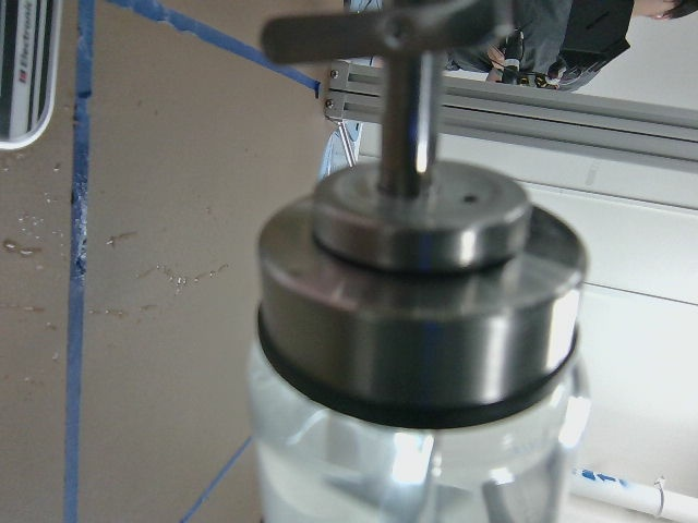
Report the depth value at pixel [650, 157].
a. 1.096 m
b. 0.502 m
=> b. 0.502 m
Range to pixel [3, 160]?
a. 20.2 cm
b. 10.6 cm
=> a. 20.2 cm
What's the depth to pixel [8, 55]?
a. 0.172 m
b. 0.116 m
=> a. 0.172 m
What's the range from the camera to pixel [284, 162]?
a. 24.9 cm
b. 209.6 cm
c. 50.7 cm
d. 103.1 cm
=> c. 50.7 cm
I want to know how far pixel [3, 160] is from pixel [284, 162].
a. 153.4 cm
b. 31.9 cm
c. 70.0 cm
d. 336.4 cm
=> b. 31.9 cm
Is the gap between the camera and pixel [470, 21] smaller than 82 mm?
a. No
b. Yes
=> a. No
